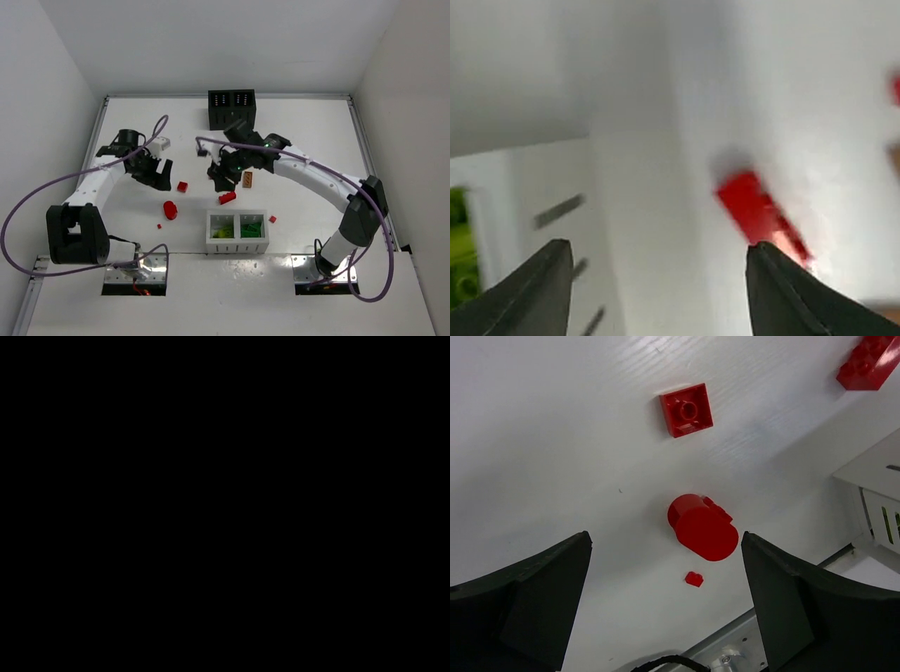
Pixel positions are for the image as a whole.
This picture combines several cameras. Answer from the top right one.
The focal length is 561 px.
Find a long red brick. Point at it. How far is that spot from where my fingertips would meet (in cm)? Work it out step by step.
Where the fingertips would meet: at (658, 251), depth ≈ 14.9 cm
Long red brick: at (760, 215), depth ≈ 29.6 cm
Ahead = object depth - fingertip depth = 29.6 - 14.9 = 14.7 cm
Right of the fingertips ≈ 5.1 cm
Down from the fingertips ≈ 0.2 cm
Straight-line distance = √(ahead² + right² + down²) = √(14.7² + 5.1² + 0.2²) = 15.6 cm
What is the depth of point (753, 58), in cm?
31.7
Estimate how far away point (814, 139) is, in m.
0.318
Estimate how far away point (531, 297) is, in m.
0.102
